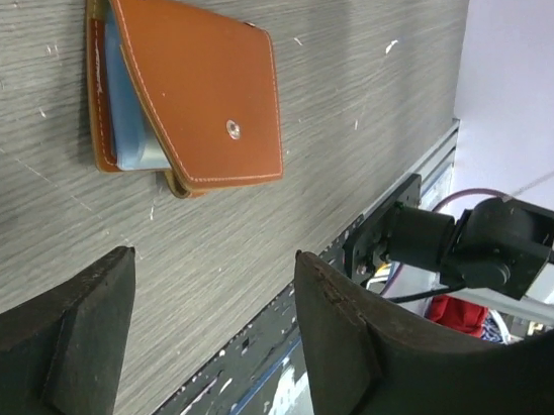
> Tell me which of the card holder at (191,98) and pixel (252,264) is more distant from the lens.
The farther one is pixel (252,264).
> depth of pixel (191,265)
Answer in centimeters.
Approximately 23.7 cm.
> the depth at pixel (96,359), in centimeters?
The depth is 9.7 cm.
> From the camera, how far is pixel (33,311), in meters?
Depth: 0.085 m.
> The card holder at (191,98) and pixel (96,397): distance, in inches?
My estimate is 4.3 in.
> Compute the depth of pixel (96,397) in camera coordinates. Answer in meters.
0.098 m, roughly.
